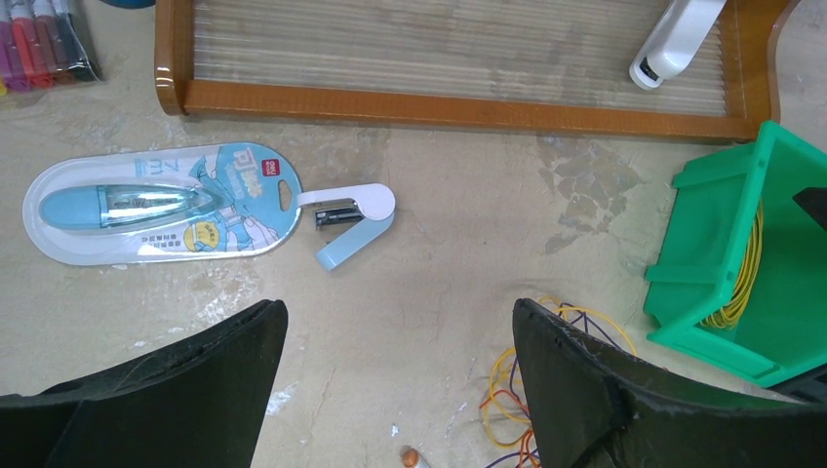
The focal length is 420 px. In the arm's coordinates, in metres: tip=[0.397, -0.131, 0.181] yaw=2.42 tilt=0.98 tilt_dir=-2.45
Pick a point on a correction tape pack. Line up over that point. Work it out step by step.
Correction tape pack: at (184, 204)
Where the gripper would land: (355, 300)
Offset right in the image ≈ -0.116 m
Offset up in the image ≈ 0.063 m
Image right, in the arm's axes = (cos(yaw), sin(yaw)) = (cos(2.42), sin(2.42)) = (-0.751, 0.661)
Image up, in the arm's axes = (-sin(yaw), cos(yaw)) = (-0.661, -0.751)
Move = offset right * image right + offset up * image up = -0.116 * (-0.751, 0.661) + 0.063 * (-0.661, -0.751) = (0.045, -0.124) m
New position = tip + move = (0.397, -0.131) + (0.045, -0.124) = (0.442, -0.255) m
Length of the move = sqrt(0.045^2 + (-0.124)^2) = 0.132 m
Lined up already (within 0.02 m)? 0.132 >= 0.02, so no
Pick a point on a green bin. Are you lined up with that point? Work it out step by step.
Green bin: at (773, 346)
Where the gripper would land: (355, 300)
Offset right in the image ≈ 0.340 m
Offset up in the image ≈ -0.037 m
Image right, in the arm's axes = (cos(yaw), sin(yaw)) = (cos(2.42), sin(2.42)) = (-0.751, 0.661)
Image up, in the arm's axes = (-sin(yaw), cos(yaw)) = (-0.661, -0.751)
Move = offset right * image right + offset up * image up = 0.340 * (-0.751, 0.661) + (-0.037) * (-0.661, -0.751) = (-0.231, 0.253) m
New position = tip + move = (0.397, -0.131) + (-0.231, 0.253) = (0.166, 0.122) m
Length of the move = sqrt((-0.231)^2 + 0.253^2) = 0.343 m
Lined up (within 0.02 m)? 0.343 >= 0.02, so no
